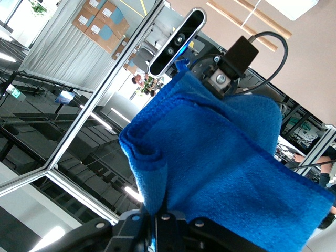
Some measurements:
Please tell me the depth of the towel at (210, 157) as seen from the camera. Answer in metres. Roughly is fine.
Approximately 0.16 metres.
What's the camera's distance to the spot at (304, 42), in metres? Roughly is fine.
0.65 metres or so.
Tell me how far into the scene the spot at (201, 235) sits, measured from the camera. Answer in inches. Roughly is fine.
Around 4 inches.
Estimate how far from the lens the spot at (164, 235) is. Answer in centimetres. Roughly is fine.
Estimated at 9 centimetres.
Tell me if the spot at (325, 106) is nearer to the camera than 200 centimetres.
Yes
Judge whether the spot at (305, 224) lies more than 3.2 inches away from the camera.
Yes
